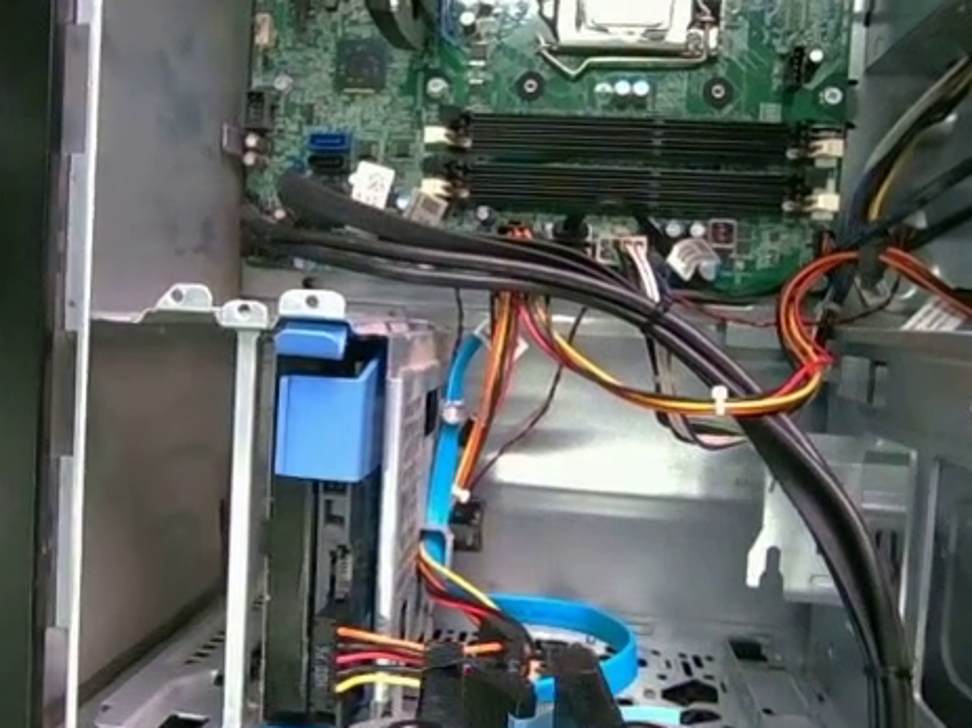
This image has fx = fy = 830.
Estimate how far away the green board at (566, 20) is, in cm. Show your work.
Actual size ≈ 24.2 cm
Endpoints: (257, 20), (851, 20)
Size in pixels = 851 − 257 = 594 px
Depth = focal length × actual size / size in pixels = 830 × 24.2 / 594 = 33.8 cm
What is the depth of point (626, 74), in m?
0.336
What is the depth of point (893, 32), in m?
0.307
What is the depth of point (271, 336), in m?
0.221
